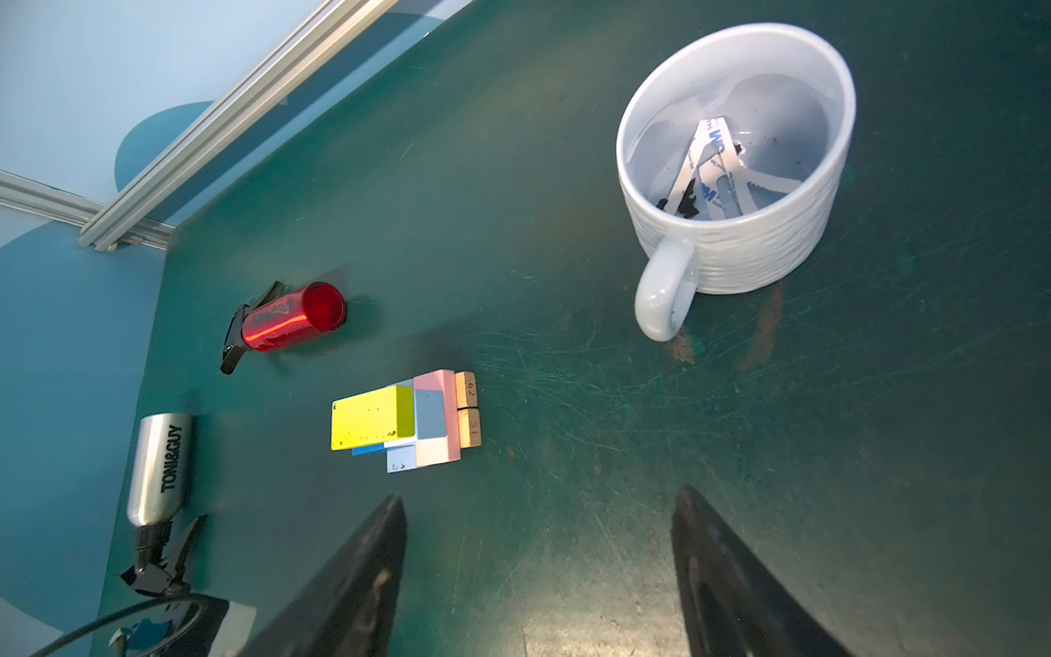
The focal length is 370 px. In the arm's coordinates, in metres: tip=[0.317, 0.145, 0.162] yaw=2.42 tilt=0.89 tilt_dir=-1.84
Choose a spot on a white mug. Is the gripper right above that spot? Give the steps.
White mug: at (734, 159)
Going straight down, the gripper lands at: (643, 460)
Gap right in the picture ≈ 0.073 m
Gap up in the picture ≈ 0.160 m
Picture right, in the arm's axes = (cos(yaw), sin(yaw)) = (cos(2.42), sin(2.42)) = (-0.751, 0.661)
Picture up, in the arm's axes = (-sin(yaw), cos(yaw)) = (-0.661, -0.751)
Move = gap right × picture right + gap up × picture up = 0.073 × (-0.751, 0.661) + 0.160 × (-0.661, -0.751) = (-0.161, -0.072) m
Target = tip + move = (0.317, 0.145) + (-0.161, -0.072) = (0.156, 0.073) m
Distance to move = √((-0.161)² + (-0.072)²) = 0.176 m
Lined up (within 0.02 m)? 0.176 ≥ 0.02, so no
